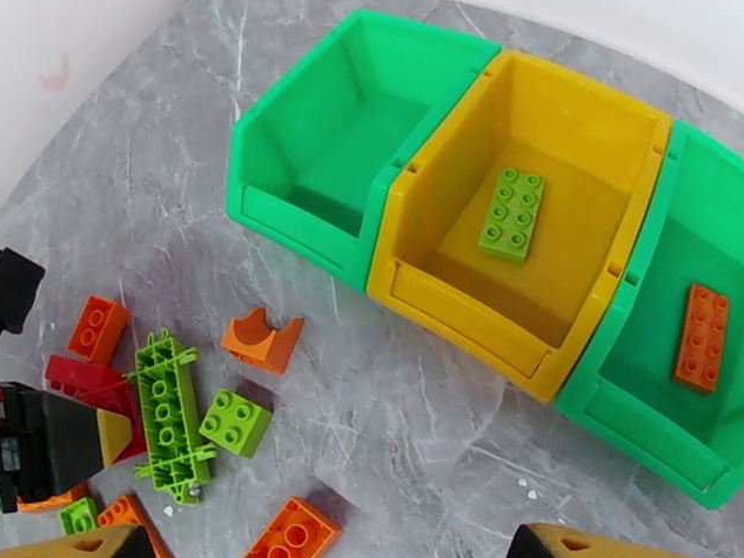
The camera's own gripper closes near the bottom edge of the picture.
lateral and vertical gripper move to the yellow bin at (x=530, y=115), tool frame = Right 14 cm; up 7 cm
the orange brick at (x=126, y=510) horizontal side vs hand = Left
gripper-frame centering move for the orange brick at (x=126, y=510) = Left 13 cm; down 17 cm
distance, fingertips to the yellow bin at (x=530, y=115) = 31 cm
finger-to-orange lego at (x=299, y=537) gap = 18 cm
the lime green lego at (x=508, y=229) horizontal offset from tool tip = Right 11 cm
